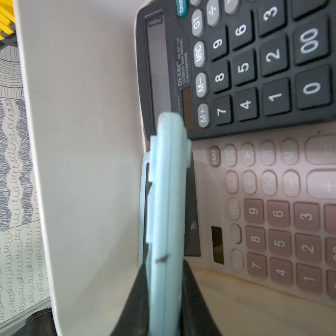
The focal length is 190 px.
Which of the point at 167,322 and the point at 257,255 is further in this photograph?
the point at 257,255

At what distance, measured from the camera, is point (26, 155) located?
0.541 meters

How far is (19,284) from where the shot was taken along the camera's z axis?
0.625m

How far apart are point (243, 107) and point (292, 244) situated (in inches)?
3.95

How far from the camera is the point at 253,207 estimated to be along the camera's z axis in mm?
155

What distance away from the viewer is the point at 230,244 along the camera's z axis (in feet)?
0.557

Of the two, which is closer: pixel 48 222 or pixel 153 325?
pixel 153 325

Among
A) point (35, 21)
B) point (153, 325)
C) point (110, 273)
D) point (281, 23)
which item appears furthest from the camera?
point (110, 273)

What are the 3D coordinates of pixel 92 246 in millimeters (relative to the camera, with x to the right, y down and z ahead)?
(-68, 65, 167)

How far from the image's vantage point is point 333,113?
0.094 meters

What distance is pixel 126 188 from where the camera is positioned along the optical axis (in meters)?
0.196

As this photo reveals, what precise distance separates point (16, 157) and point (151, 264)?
628mm

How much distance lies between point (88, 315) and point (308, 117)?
0.674ft

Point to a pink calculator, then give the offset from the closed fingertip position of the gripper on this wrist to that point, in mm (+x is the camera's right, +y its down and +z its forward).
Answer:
[303,221], offset (98, -14, 41)

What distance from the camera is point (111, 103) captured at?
0.186 m

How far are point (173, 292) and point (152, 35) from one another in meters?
0.186

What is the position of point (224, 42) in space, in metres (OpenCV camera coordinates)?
(0.038, -0.078, 0.125)

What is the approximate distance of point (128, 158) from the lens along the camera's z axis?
20.0 cm
